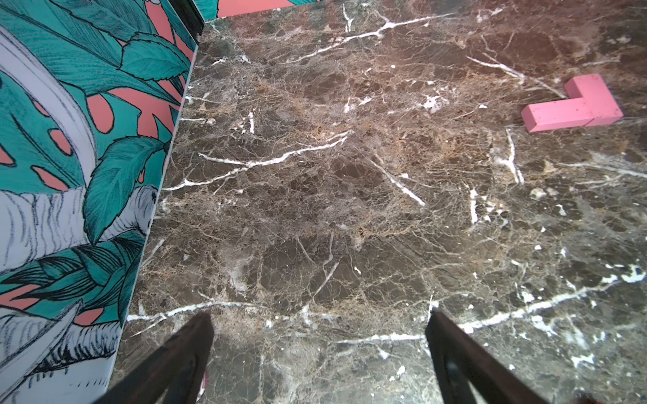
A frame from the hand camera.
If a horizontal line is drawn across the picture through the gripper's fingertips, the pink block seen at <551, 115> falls above it.
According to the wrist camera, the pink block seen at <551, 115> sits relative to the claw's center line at 46 mm up.
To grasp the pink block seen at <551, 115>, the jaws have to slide right.
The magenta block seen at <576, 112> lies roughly 378 mm from the fingertips.
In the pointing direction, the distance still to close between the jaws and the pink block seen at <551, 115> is 220 mm.
